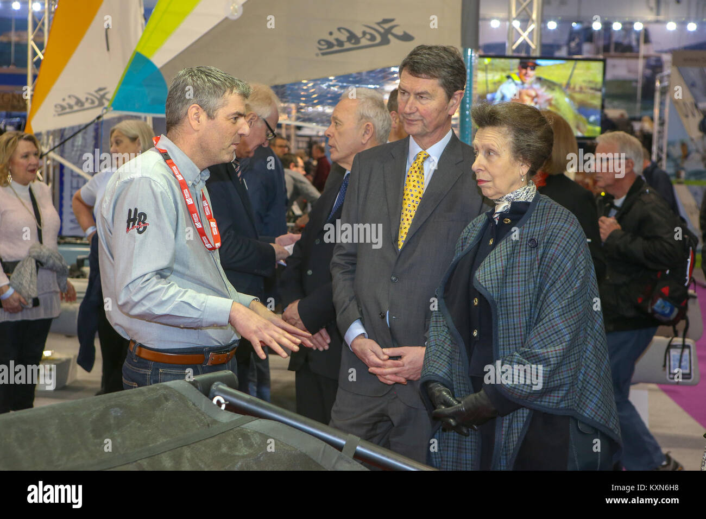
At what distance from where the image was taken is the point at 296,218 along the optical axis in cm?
734

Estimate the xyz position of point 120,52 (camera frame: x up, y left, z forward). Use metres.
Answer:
(1.50, 1.68, 5.26)

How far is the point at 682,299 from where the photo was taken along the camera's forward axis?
12.3ft

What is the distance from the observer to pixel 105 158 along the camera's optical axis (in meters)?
6.00

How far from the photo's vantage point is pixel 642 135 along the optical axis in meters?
17.6

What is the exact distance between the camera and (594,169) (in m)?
4.10

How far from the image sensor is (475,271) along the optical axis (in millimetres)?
2035

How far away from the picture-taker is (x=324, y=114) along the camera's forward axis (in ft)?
16.9

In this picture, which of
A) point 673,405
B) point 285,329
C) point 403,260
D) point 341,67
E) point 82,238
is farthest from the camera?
point 82,238

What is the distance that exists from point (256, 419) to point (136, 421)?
0.21 metres

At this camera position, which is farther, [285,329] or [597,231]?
[597,231]

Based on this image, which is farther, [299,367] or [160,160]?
[299,367]

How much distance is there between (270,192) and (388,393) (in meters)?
1.69

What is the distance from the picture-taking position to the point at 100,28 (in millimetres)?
5301

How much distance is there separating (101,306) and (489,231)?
263cm

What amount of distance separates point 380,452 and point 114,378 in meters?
3.13

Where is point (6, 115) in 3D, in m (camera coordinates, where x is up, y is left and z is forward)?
(3.44, 8.28, 17.33)

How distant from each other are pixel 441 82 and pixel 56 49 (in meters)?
4.17

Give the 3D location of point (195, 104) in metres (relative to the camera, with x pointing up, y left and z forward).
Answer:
(0.44, 0.45, 2.07)

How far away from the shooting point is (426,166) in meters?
2.50

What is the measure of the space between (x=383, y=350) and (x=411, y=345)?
0.32 ft

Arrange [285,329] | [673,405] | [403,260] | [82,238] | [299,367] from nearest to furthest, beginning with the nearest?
[285,329], [403,260], [299,367], [673,405], [82,238]

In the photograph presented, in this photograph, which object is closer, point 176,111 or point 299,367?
point 176,111
